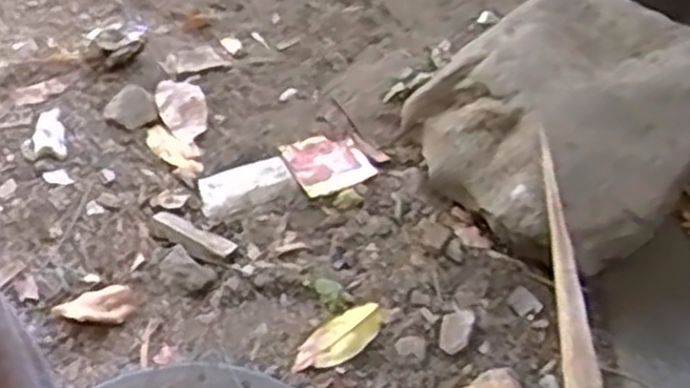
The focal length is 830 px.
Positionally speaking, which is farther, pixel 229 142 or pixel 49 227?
pixel 229 142

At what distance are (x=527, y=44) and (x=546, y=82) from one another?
2.54 inches

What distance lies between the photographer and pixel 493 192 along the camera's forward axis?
0.830 m

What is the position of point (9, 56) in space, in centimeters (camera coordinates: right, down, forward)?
(-45.5, -18.7, 110.2)

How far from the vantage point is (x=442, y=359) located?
79.2 centimetres

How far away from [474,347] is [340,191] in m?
0.245

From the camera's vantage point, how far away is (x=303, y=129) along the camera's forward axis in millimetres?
1034

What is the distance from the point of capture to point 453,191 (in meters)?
0.885

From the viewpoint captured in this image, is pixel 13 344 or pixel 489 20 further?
pixel 489 20

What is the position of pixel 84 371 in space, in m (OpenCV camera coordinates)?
(-0.254, 0.173, 0.794)

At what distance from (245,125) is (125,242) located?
233 mm

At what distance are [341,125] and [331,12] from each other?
0.805 ft

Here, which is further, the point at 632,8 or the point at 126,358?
the point at 632,8

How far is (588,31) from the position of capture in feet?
2.893

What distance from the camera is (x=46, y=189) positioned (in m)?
0.948

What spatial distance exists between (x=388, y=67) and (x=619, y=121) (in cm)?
37.6

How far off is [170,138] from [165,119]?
38mm

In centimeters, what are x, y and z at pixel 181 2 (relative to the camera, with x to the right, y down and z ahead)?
(-24.9, -29.1, 124.6)

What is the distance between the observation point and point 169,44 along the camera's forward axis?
116.6 centimetres

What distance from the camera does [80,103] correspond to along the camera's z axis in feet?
3.440

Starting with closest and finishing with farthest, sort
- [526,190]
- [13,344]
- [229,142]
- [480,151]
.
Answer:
1. [13,344]
2. [526,190]
3. [480,151]
4. [229,142]

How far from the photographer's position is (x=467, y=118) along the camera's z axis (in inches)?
34.71

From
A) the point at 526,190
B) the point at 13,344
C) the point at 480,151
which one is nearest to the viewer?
the point at 13,344
